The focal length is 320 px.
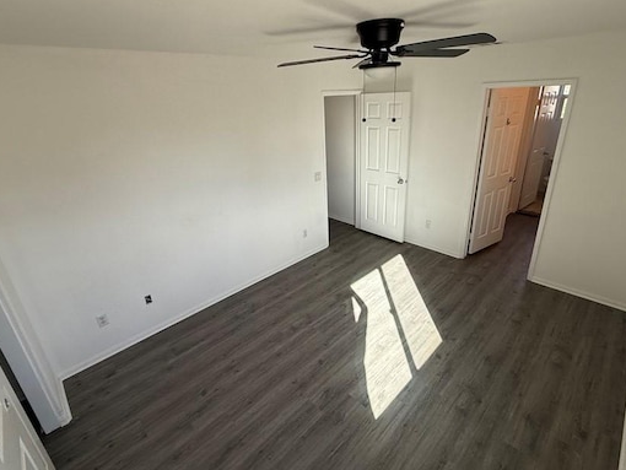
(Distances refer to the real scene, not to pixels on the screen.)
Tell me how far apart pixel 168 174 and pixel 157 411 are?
189cm

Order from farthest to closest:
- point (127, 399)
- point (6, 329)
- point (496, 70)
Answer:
point (496, 70) → point (127, 399) → point (6, 329)

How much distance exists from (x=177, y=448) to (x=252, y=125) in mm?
2760

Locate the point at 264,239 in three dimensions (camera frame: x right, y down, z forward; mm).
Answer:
(-577, 44, 3847)

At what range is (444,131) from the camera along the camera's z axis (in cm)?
377

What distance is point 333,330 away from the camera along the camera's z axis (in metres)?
3.12

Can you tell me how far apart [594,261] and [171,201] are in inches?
165

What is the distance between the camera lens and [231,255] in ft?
11.7

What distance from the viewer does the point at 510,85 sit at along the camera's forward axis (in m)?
3.14

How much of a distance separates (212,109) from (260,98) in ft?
1.81

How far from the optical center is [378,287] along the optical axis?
372 centimetres

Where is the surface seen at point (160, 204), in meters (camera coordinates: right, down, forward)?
(-1.38, -0.29, 2.89)

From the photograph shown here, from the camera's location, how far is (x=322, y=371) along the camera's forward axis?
8.83 ft

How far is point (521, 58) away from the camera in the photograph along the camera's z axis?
2986 millimetres

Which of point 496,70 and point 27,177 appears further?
point 496,70

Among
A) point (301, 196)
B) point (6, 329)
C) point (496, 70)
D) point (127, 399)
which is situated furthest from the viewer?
point (301, 196)

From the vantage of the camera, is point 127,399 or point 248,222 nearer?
point 127,399

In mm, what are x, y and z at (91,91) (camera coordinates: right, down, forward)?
(-1629, -1064, 2310)

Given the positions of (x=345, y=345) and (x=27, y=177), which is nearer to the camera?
(x=27, y=177)

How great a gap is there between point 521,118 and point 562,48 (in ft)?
4.16

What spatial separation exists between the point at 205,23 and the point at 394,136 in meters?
3.00

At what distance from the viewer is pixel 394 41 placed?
1.74 metres

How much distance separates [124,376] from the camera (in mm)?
2763
